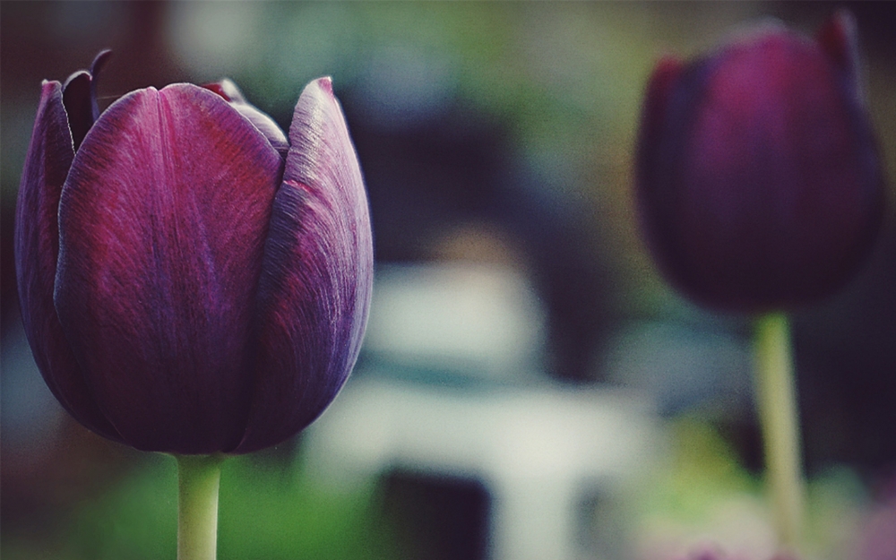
The tulip flower seen at [193, 262] has a depth from the camera of twenty-one centimetres.
When the tulip stem seen at [779, 426] and the magenta petal seen at [310, 274] are compared by distance to the camera, the closer is the magenta petal.
The picture puts the point at [215, 308] at a depth of twenty-one centimetres.
